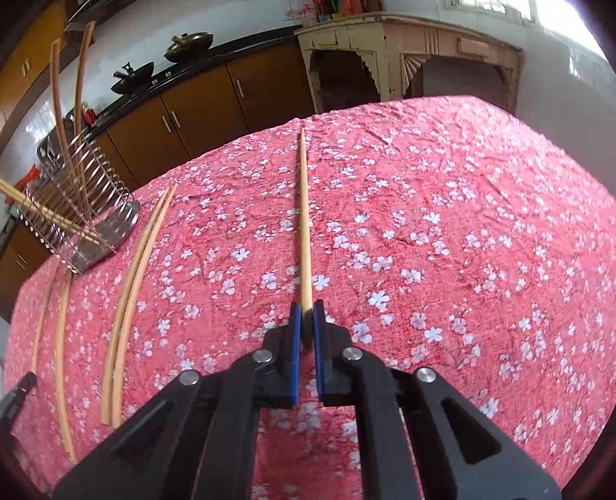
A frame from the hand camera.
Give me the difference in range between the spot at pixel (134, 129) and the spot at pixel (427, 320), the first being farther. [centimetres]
77.2 cm

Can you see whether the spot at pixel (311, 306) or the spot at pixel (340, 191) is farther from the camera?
the spot at pixel (340, 191)

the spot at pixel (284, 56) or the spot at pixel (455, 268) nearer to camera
the spot at pixel (455, 268)

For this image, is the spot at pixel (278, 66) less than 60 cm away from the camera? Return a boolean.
false

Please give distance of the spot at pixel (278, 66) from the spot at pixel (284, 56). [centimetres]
6.8 cm

